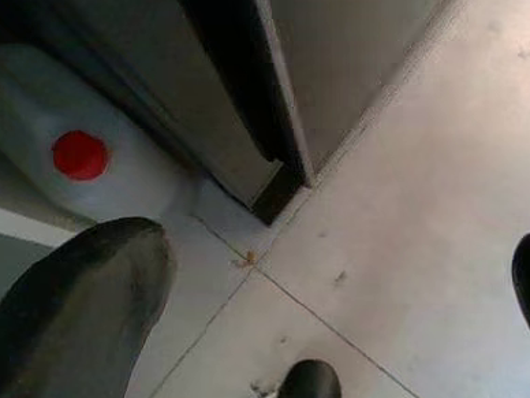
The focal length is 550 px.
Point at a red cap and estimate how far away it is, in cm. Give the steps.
Location: (81, 147)
Edge pixels: (54, 143), (105, 169)
Span in pixels = sqrt((105 - 54)**2 + (169 - 143)**2) = 57 px
Actual span ~ 4.9 cm
Distance from the camera = focal length * actual span / span in pixels = 550 * 4.9 / 57 = 47.3 cm
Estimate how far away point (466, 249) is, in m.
0.642
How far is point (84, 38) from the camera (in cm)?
26.0
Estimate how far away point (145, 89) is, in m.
0.312
